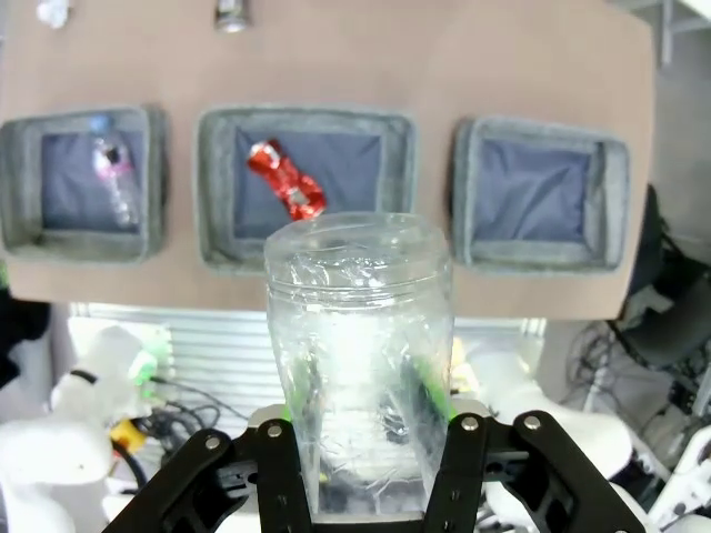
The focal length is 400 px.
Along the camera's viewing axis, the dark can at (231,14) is 17.6 in out.
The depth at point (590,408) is 76.3 in.
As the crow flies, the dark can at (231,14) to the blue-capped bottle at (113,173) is 10.8 in.
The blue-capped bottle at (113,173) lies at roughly 19.4 in from the camera.
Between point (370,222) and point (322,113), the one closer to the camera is point (370,222).
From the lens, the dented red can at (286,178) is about 20.7 in away.
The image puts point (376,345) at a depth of 4.3 in.
